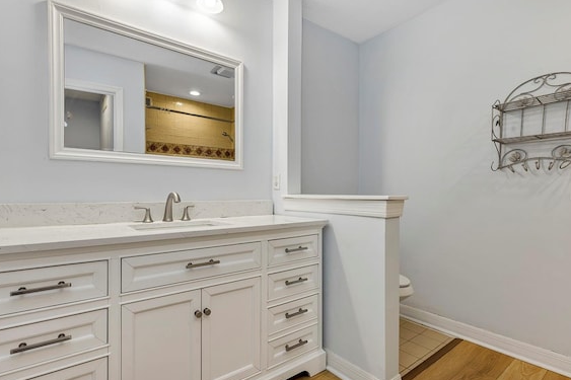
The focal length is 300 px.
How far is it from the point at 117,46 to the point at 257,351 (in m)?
1.77

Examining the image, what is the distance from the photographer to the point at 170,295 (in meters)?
1.20

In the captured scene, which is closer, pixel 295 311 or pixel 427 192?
pixel 295 311

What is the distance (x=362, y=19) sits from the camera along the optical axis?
2.53m

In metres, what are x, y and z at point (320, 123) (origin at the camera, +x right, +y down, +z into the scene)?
(0.30, -0.57, 2.58)

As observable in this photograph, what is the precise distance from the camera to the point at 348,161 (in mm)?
2789

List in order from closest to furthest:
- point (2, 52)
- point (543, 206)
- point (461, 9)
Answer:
point (2, 52) → point (543, 206) → point (461, 9)

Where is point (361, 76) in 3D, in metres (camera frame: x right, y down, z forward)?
(0.72, -1.08, 2.89)

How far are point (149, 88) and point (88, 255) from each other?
1.09m

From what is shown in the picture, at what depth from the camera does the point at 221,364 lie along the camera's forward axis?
1338mm

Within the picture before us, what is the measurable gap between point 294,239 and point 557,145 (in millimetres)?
1614

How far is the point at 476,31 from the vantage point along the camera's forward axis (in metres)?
2.14

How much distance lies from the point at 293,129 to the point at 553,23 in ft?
5.35

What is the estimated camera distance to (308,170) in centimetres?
250

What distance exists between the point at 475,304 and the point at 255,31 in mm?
2464

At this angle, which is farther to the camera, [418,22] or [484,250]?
[418,22]

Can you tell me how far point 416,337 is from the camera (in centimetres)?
213

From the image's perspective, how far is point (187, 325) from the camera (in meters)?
1.24

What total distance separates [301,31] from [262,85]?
0.54m

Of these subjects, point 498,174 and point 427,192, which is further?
point 427,192

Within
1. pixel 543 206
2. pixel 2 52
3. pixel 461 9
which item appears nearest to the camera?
pixel 2 52

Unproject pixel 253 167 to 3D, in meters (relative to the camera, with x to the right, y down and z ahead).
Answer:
(-0.24, -0.16, 2.15)

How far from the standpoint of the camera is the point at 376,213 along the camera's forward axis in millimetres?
1484
